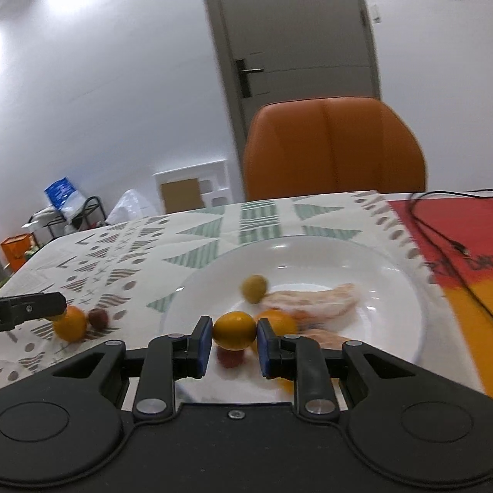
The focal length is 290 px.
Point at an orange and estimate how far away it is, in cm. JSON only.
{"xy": [70, 326], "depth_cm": 26.4}
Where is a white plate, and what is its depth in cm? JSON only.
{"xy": [387, 315], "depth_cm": 20.7}
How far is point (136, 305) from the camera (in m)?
0.31
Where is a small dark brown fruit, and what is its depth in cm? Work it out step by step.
Pixel: (229, 359)
Edge pixels: (217, 356), (244, 360)
Apparent size = √((244 − 217)² + (360 − 356)²) = 27 px
Actual size ≈ 2.1 cm
Depth = focal length × actual size / apparent size = 290 × 2.1 / 27 = 22.6 cm
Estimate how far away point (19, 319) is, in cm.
14.8
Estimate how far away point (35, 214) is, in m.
1.75
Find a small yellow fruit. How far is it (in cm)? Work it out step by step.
Pixel: (235, 327)
Edge pixels: (234, 312), (234, 350)
Apparent size = 350 − 312 = 38 px
Actual size ≈ 1.8 cm
Depth = focal length × actual size / apparent size = 290 × 1.8 / 38 = 13.7 cm
